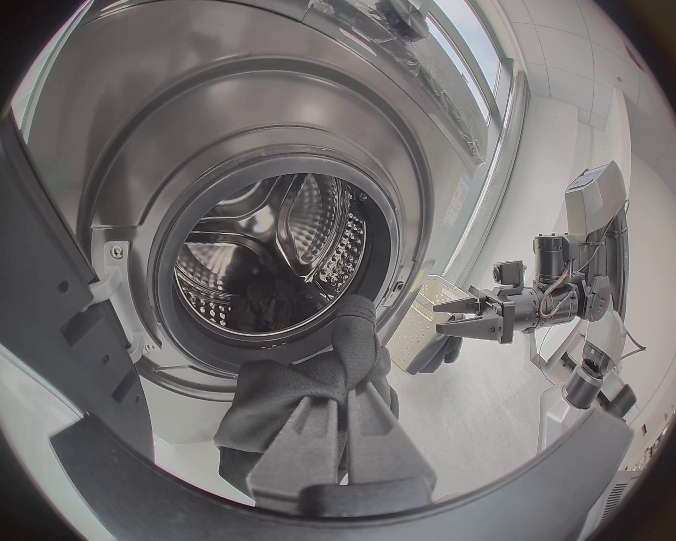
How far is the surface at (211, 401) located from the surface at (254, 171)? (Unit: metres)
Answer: 0.326
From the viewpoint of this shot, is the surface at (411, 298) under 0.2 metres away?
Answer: No
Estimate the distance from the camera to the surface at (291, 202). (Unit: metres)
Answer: 0.433
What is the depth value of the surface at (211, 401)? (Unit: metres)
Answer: 0.214
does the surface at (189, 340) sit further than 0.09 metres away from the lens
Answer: Yes
